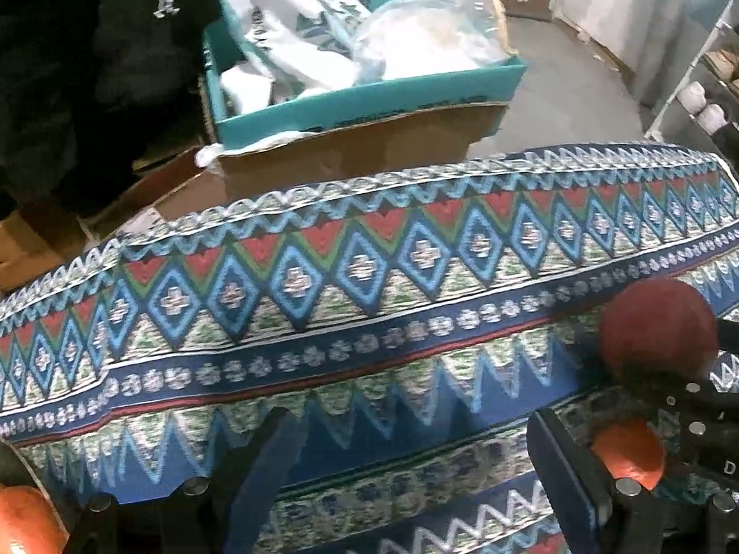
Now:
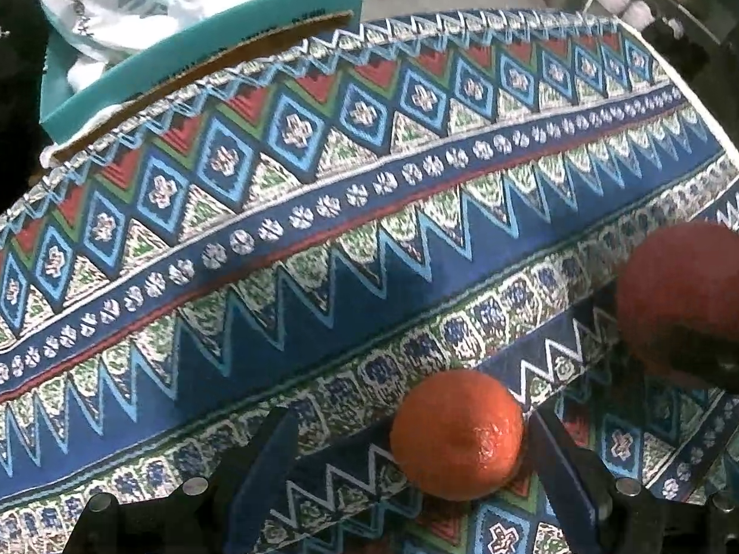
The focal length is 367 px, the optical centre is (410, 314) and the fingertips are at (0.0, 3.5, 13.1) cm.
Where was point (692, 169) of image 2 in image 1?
out of view
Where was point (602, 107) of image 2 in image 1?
[700, 239]
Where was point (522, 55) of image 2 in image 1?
[656, 192]
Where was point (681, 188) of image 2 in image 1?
out of view
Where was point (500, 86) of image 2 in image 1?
[642, 218]
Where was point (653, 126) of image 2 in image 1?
[732, 255]
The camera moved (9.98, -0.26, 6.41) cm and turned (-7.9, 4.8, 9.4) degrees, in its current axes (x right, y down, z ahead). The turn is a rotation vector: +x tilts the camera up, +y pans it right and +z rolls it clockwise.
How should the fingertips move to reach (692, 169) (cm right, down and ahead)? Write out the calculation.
Same point in image 1: out of view, so can't triangulate
Depth ≈ 19.8 cm
Right of the camera ≈ 21.2 cm
Down from the camera ≈ -10.9 cm
Offset = (right, down, depth) − fingertips = (21.2, -10.9, 19.8) − (0.0, 3.5, 13.1) = (21.2, -14.4, 6.7) cm
Is that point where the fingertips would close? no
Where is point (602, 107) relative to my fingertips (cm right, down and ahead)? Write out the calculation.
Same point in image 1: (700, 239)
Lens distortion: too large to triangulate
Depth ≈ 20.2 cm
Right of the camera ≈ 13.5 cm
Down from the camera ≈ -14.6 cm
Offset = (right, down, depth) − fingertips = (13.5, -14.6, 20.2) − (0.0, 3.5, 13.1) = (13.5, -18.1, 7.1) cm
Is that point where the fingertips would close? no
